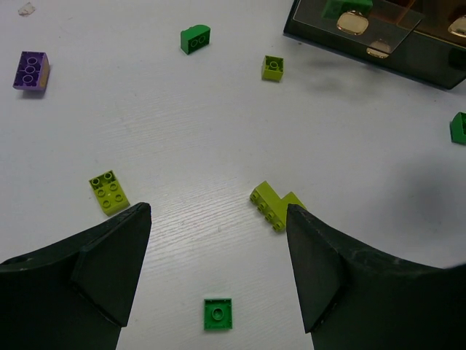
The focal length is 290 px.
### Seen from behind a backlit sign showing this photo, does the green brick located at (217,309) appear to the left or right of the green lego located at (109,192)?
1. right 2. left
2

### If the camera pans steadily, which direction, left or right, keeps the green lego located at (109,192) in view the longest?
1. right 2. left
2

